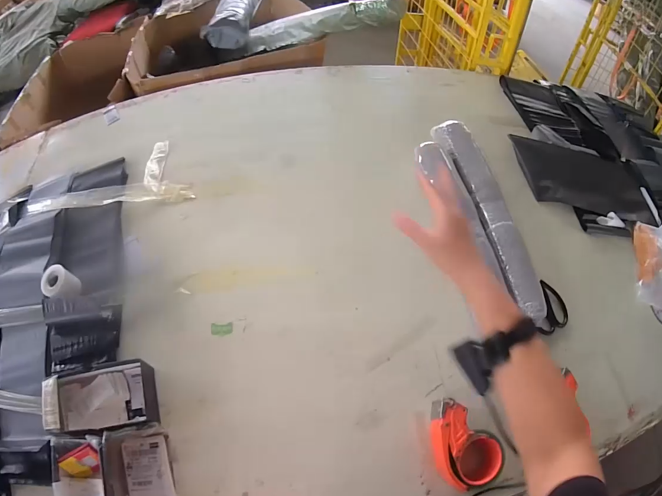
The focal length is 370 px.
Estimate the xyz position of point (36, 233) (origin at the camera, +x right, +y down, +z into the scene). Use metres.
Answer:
(-0.676, -0.064, 0.643)

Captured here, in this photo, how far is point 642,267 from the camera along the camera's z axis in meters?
0.732

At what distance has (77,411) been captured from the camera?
1.555 feet

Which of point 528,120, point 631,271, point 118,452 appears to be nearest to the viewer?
point 118,452

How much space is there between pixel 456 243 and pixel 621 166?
1068 millimetres

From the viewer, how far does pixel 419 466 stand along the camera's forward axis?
494 mm

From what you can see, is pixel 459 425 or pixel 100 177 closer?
pixel 459 425

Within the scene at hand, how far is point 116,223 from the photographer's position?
71.2 centimetres

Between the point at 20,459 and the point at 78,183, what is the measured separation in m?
0.671

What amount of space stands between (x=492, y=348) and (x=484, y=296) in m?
0.057

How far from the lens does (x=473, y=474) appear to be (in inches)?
18.65

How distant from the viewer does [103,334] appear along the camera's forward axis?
22.09 inches

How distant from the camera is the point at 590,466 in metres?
0.237

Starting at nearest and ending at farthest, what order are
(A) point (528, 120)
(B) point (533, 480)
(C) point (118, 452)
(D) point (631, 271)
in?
(B) point (533, 480), (C) point (118, 452), (D) point (631, 271), (A) point (528, 120)

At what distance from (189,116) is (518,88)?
3.506 feet

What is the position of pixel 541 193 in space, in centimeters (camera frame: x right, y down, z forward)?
(53.9, -15.7, 81.8)

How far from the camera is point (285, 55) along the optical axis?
3.633 feet

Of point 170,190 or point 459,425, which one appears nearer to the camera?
point 459,425

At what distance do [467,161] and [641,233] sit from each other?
0.615m

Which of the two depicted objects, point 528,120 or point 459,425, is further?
point 528,120

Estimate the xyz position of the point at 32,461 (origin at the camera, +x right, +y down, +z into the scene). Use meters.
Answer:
(-0.560, 0.375, 0.415)

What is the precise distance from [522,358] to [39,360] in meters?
0.803

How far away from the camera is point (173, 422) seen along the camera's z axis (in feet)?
1.664
